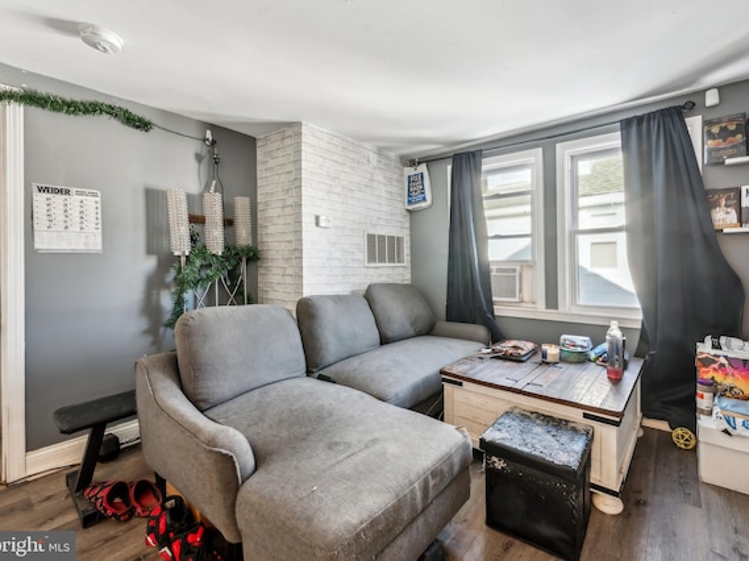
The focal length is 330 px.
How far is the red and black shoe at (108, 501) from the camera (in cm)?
164.2
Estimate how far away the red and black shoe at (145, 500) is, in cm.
173.6
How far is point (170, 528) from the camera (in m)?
1.380
